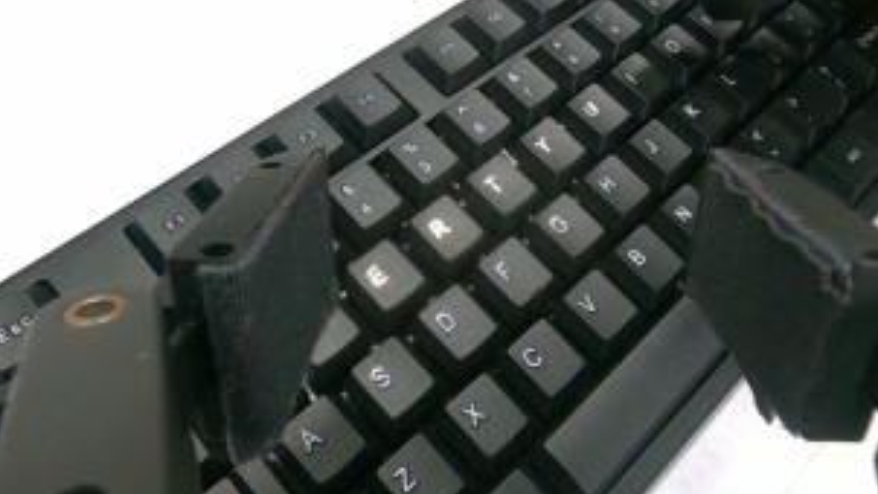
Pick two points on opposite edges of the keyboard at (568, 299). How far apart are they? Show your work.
True span ≈ 13.0 cm
Edges: (407, 36), (667, 459)
Apparent span = √((667 - 407)² + (459 - 36)²) = 497 px
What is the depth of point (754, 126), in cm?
17.8
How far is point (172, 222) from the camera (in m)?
0.143
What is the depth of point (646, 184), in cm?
16.4
